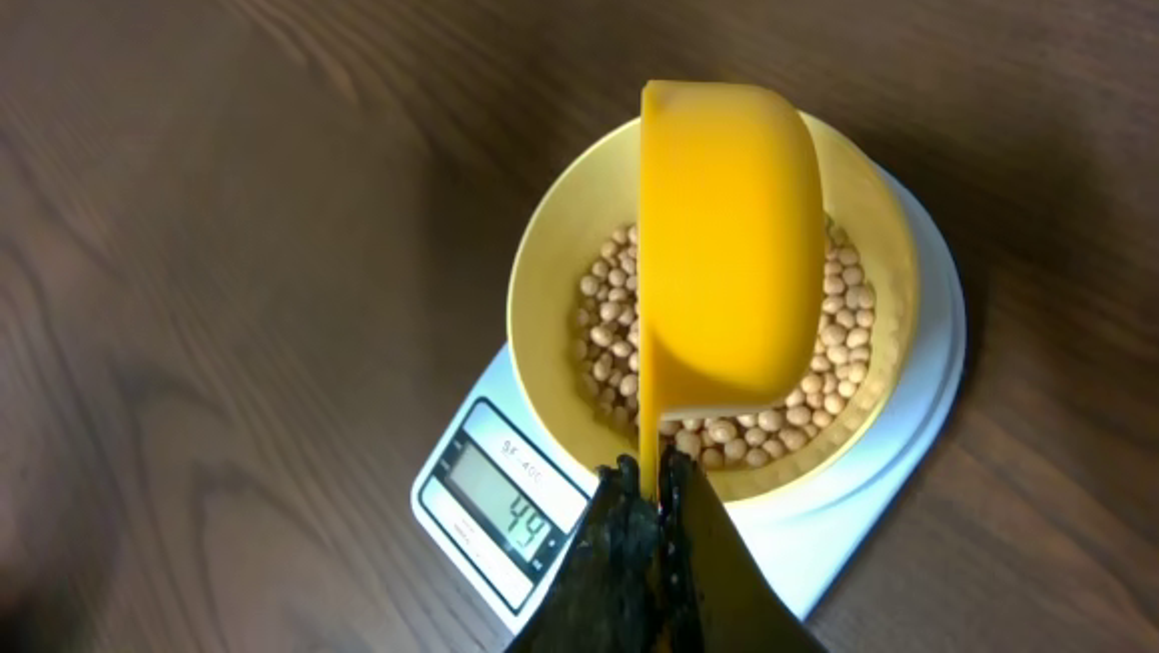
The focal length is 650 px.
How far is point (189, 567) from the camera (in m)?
0.333
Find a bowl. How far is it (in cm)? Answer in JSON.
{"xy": [589, 201], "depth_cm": 21.9}
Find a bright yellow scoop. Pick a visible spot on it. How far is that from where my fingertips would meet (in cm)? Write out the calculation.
Where the fingertips would meet: at (633, 528), depth ≈ 9.5 cm
Bright yellow scoop: at (731, 193), depth ≈ 10.0 cm
Forward = object depth − fingertip depth = 10.0 − 9.5 = 0.5 cm
Right of the fingertips ≈ 1.5 cm
Down from the fingertips ≈ -5.0 cm
Total distance = √(forward² + right² + down²) = √(0.5² + 1.5² + (-5.0)²) = 5.2 cm
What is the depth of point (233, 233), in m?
0.394
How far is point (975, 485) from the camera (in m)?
0.219
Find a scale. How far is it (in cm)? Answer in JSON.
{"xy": [501, 493], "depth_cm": 26.0}
